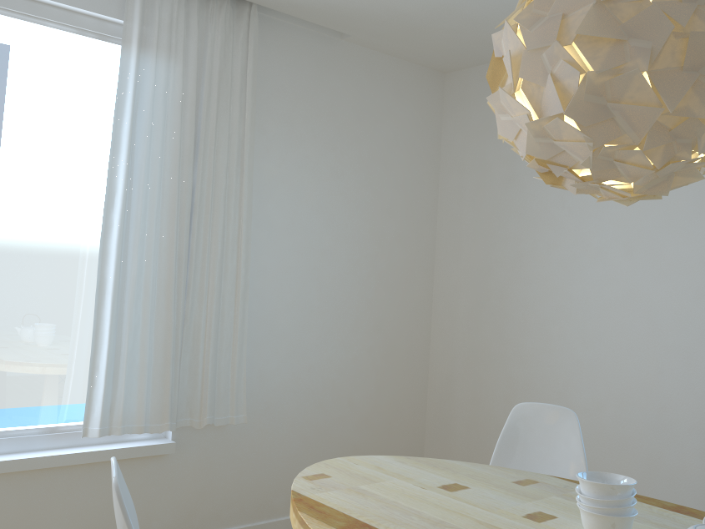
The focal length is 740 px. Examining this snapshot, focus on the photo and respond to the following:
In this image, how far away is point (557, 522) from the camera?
205cm

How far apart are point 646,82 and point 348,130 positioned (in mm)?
2794

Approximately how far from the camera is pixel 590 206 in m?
3.80

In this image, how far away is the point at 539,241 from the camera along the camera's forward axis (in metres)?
4.04

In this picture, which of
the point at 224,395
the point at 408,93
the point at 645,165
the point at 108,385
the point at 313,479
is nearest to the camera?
the point at 645,165

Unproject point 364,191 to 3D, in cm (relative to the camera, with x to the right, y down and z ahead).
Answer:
(7, -42, 427)

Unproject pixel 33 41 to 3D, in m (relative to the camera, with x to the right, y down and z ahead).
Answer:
(-1.38, -0.97, 3.19)

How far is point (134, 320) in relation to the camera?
3317 mm

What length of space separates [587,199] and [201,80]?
2.05 meters

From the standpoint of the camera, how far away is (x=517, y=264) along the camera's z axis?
4146mm

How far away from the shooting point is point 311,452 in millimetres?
4083

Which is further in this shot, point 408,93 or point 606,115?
point 408,93

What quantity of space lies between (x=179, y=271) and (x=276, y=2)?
4.63 ft

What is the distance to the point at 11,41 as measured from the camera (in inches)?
124

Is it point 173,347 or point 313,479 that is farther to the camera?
point 173,347

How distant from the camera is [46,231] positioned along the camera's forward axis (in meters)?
3.26

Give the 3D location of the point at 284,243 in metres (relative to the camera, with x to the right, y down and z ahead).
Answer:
(-0.36, -0.11, 3.93)

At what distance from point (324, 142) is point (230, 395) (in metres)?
1.45

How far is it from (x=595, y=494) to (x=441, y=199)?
2.92 m

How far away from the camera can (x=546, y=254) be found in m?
4.00

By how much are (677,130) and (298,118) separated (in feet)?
8.70

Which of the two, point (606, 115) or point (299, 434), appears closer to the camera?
point (606, 115)

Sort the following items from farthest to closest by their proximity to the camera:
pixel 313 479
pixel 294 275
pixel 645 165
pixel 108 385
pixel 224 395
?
pixel 294 275 > pixel 224 395 > pixel 108 385 > pixel 313 479 > pixel 645 165
